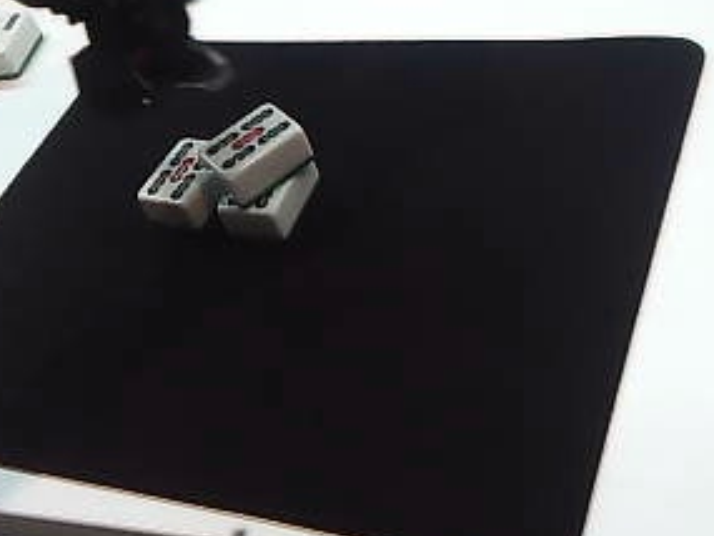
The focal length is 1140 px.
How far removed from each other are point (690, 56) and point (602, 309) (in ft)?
0.522

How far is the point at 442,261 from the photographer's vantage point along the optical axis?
0.505 m

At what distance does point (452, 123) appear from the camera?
564 millimetres

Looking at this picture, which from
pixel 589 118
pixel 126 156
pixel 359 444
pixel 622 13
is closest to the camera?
pixel 359 444

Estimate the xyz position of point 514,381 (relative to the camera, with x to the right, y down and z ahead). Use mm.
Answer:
(62, 44, 451)

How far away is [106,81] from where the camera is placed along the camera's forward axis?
1.592 ft

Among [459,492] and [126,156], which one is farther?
[126,156]

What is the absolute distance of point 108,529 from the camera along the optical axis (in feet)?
1.558

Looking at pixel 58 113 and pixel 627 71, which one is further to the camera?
pixel 58 113

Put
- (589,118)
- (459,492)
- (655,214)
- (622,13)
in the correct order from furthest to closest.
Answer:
1. (622,13)
2. (589,118)
3. (655,214)
4. (459,492)

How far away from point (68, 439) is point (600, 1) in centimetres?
34.8

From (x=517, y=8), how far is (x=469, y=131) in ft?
0.331

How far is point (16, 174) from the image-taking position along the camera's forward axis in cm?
65.5

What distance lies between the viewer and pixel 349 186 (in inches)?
21.94

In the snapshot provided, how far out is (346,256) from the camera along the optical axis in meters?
0.526

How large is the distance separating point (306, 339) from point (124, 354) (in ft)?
0.294

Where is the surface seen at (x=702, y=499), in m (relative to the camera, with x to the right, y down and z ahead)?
(0.119, 0.079, 0.399)

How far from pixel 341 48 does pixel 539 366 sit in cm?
25.8

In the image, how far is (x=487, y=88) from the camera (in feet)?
1.889

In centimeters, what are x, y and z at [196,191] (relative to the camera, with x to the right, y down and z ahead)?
(-7.7, -3.7, 54.8)

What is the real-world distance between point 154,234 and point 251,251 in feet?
0.201

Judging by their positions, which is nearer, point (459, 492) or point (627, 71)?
point (459, 492)

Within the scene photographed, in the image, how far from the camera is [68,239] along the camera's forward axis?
597 mm
